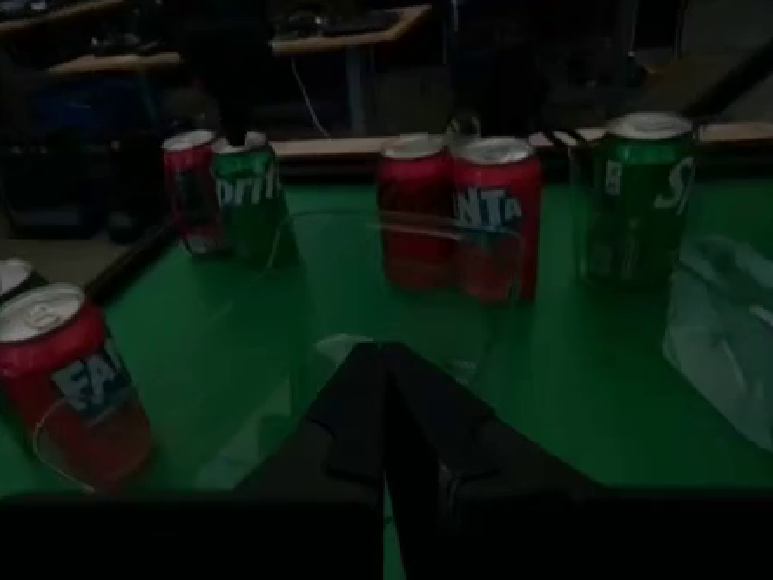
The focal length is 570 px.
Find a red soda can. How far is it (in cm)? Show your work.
Position in the image: (415, 162)
Edges: (412, 134), (418, 288)
Apparent size = sqrt((418 - 412)^2 + (288 - 134)^2) = 154 px
Real size: about 12.9 cm
Depth = focal length * real size / apparent size = 570 * 12.9 / 154 = 47.7 cm
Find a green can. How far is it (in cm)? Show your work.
Position in the image: (643, 161)
Edges: (623, 283), (653, 114)
Apparent size = sqrt((653 - 623)^2 + (283 - 114)^2) = 172 px
Real size: about 13.2 cm
Depth = focal length * real size / apparent size = 570 * 13.2 / 172 = 43.7 cm
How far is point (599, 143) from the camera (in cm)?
42.7
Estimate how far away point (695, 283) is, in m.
0.449
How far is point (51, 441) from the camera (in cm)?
32.5
